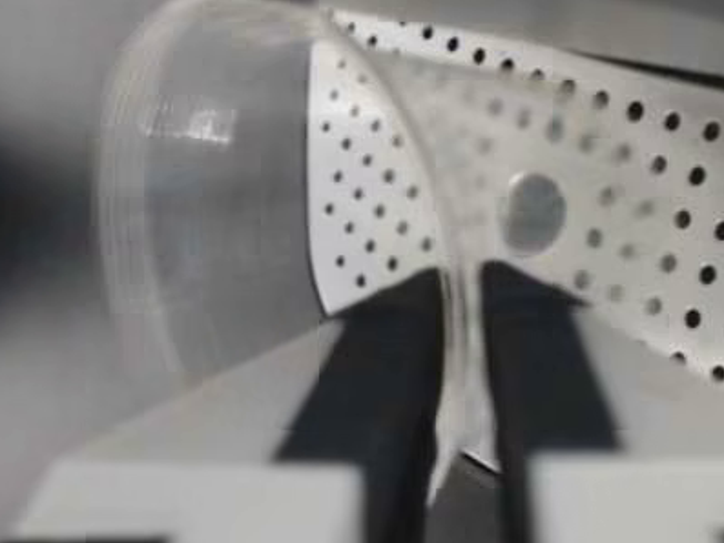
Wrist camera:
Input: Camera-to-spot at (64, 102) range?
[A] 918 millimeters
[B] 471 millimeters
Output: B
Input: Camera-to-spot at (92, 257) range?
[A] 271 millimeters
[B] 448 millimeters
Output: B
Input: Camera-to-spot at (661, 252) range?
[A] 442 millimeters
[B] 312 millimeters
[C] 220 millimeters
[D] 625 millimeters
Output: C
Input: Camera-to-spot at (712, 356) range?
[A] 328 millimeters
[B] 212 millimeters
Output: B
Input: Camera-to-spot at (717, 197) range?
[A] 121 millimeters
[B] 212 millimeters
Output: B
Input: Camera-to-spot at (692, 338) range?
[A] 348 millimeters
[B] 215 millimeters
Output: B
